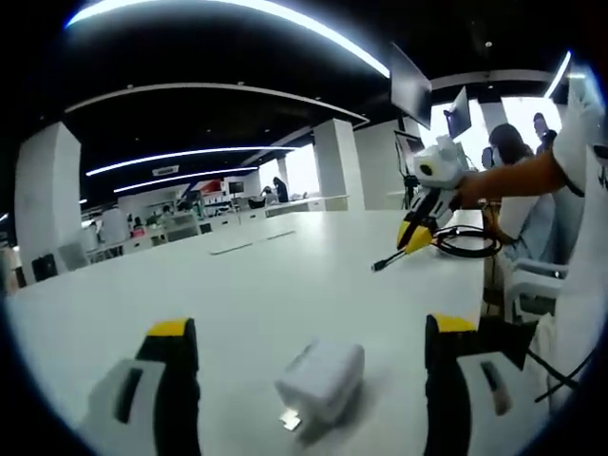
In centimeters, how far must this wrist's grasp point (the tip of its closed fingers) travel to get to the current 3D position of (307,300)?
11.7

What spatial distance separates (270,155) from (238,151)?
103.0 centimetres

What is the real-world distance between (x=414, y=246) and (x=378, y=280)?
0.083 metres

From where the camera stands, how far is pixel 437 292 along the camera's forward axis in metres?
0.189

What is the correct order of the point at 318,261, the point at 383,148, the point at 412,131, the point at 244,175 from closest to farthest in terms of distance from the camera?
1. the point at 318,261
2. the point at 412,131
3. the point at 383,148
4. the point at 244,175

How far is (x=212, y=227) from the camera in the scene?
2.297m

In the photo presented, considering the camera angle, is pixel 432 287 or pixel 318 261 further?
pixel 318 261

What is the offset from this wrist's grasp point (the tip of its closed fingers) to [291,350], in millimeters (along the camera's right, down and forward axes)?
(-12, 57, 27)

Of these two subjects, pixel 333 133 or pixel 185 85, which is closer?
pixel 185 85

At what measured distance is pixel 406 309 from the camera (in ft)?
0.581

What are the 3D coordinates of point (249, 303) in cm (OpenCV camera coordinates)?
(-7.7, 10.0, 24.2)

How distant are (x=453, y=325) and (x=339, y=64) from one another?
339.7cm

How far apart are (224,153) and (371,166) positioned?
13.730 ft

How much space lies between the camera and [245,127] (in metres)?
4.040

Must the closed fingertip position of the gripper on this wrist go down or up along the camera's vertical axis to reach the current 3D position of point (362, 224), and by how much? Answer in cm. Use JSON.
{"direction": "up", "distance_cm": 5.9}

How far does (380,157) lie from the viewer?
4767 mm

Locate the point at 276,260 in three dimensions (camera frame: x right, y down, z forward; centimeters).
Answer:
(-6.4, 7.0, 41.1)

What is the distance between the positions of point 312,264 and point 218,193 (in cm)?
618.3

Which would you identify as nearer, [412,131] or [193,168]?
[412,131]

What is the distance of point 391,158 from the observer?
4.546 m

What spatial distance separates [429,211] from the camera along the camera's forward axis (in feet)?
0.953

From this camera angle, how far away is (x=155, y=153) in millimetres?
3472

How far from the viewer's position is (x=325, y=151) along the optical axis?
466.6cm

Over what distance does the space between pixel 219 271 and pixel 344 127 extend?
488.4cm

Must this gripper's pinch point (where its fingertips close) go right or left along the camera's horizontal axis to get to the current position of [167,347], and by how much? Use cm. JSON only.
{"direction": "left", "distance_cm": 6.0}

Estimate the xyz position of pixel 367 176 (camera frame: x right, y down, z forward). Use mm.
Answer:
(1616, -1390, 5178)

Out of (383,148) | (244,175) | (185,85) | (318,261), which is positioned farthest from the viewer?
(244,175)
